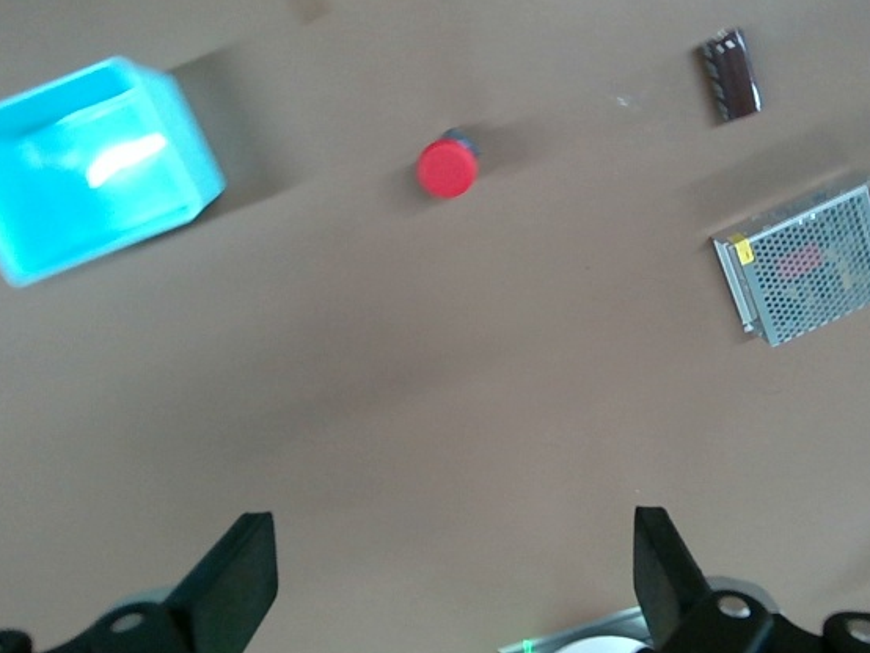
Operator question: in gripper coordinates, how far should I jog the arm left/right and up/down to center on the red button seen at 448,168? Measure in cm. 2.2 centimeters left, then 12.4 centimeters up
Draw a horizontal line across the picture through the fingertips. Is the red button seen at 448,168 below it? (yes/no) no
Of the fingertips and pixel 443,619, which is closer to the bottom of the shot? pixel 443,619
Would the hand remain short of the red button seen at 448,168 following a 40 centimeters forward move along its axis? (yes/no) no
